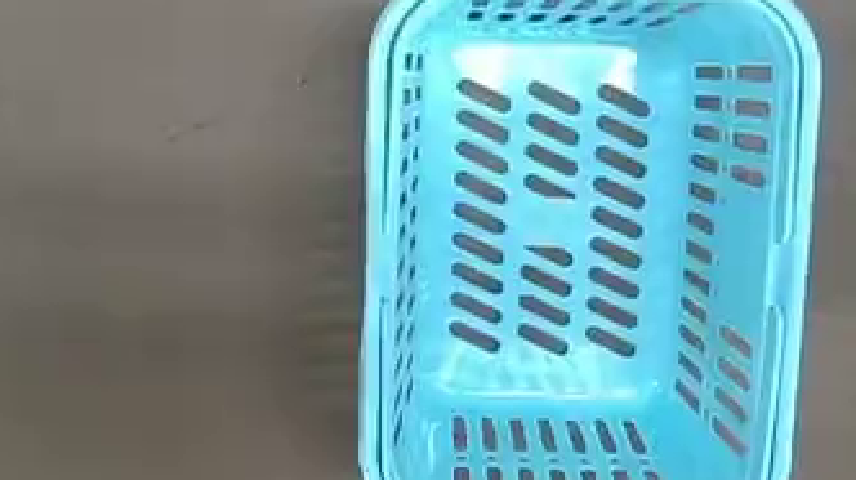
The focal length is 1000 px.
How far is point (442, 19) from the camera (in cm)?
56.8
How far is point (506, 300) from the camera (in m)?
0.600
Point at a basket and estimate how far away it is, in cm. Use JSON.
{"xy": [586, 251], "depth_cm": 59.8}
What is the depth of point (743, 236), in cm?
49.3
